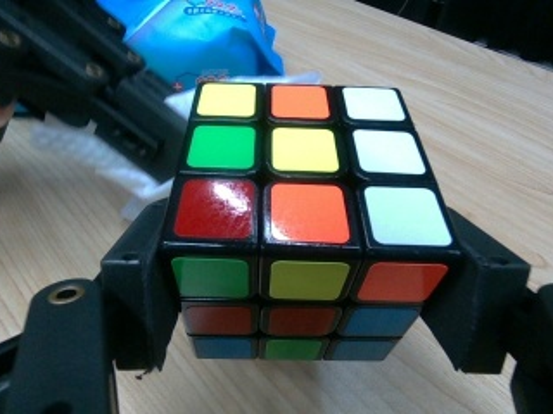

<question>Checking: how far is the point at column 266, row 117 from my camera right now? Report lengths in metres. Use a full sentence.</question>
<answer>In this image, the depth of the point at column 266, row 117 is roughly 0.093 metres.</answer>
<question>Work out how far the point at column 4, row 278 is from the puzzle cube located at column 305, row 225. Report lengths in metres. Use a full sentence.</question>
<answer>The segment joining the point at column 4, row 278 and the puzzle cube located at column 305, row 225 has a length of 0.160 metres.</answer>
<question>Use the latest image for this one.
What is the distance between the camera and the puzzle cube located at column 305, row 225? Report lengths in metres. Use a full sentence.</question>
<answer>The puzzle cube located at column 305, row 225 is at a depth of 0.074 metres.</answer>
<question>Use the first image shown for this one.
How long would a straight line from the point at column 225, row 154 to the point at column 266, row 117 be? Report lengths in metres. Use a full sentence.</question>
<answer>In the real scene, the point at column 225, row 154 and the point at column 266, row 117 are separated by 0.016 metres, point to point.</answer>
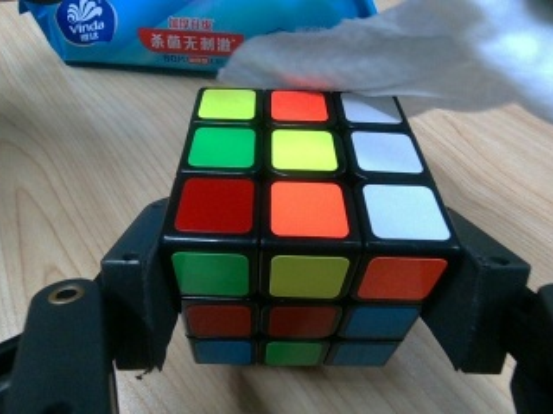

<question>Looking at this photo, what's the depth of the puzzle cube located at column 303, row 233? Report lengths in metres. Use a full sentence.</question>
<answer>The puzzle cube located at column 303, row 233 is at a depth of 0.072 metres.</answer>
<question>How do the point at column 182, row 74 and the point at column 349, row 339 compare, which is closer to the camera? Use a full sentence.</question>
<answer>Between the point at column 182, row 74 and the point at column 349, row 339, the one that comes first in depth is the point at column 349, row 339.</answer>
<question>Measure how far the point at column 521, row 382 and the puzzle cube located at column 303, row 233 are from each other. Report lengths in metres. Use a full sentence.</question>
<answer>The distance of the point at column 521, row 382 from the puzzle cube located at column 303, row 233 is about 0.047 metres.</answer>
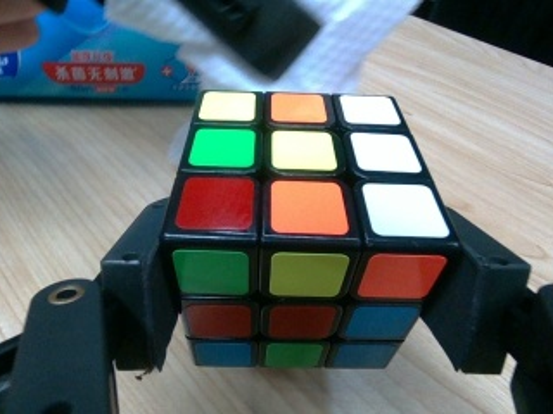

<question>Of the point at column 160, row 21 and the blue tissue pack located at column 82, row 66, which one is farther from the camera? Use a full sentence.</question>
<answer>Checking the blue tissue pack located at column 82, row 66 against the point at column 160, row 21, the farther from the camera turns out to be the blue tissue pack located at column 82, row 66.</answer>
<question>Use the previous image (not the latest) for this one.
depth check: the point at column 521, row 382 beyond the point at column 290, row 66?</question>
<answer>no</answer>
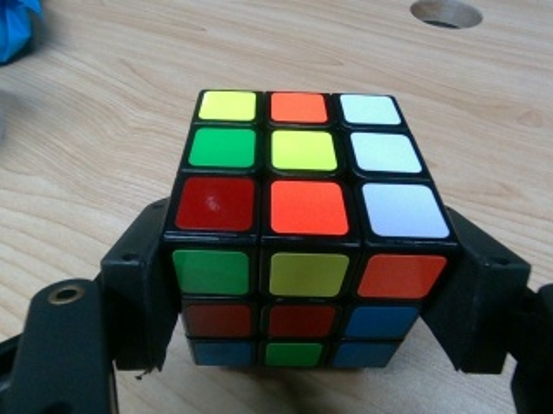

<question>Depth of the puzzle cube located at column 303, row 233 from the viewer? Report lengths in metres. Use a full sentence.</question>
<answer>From the lens, the puzzle cube located at column 303, row 233 is about 0.069 metres away.</answer>
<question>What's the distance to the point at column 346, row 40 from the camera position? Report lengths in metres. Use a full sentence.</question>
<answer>From the viewpoint of this photo, the point at column 346, row 40 is 0.247 metres away.</answer>
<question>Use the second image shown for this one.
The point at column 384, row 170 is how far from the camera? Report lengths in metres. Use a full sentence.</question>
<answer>The camera sees the point at column 384, row 170 at a depth of 0.085 metres.</answer>
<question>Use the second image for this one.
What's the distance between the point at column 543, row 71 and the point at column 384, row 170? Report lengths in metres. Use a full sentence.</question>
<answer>The actual distance between the point at column 543, row 71 and the point at column 384, row 170 is close to 0.033 metres.</answer>
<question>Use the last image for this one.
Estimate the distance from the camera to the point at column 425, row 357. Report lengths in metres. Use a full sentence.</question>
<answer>The distance from the camera to the point at column 425, row 357 is 0.119 metres.</answer>
